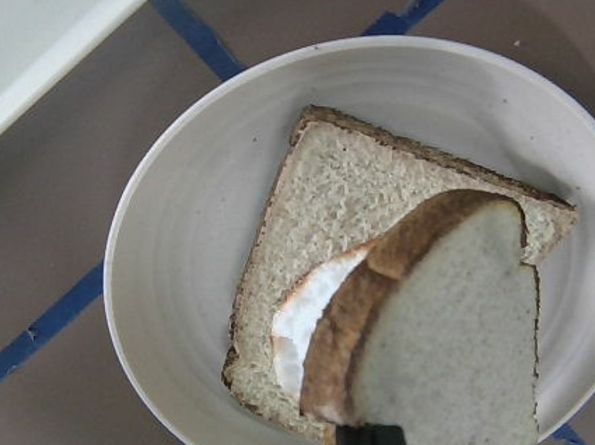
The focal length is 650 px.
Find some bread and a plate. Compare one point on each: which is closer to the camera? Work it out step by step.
Bread: pixel (422, 347), depth: about 15.7 cm
Plate: pixel (188, 214), depth: about 23.4 cm
Comparison: 15.7 < 23.4
Closer to the camera: bread
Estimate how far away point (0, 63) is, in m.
0.219
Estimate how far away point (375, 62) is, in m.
0.203
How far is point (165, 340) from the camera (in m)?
0.252
